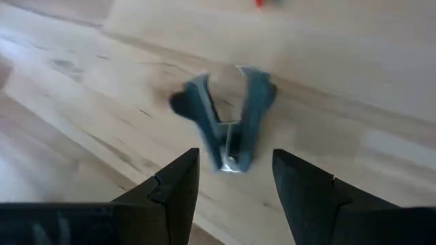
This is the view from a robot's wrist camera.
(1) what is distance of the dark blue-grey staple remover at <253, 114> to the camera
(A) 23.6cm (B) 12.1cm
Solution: B
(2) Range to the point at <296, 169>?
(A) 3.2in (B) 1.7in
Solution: A
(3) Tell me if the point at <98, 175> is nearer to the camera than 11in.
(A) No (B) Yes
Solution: B
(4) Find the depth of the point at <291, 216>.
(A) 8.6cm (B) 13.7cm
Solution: A
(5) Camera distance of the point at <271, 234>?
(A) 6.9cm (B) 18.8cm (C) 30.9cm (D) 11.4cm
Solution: D
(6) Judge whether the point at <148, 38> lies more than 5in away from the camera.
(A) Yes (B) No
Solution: A
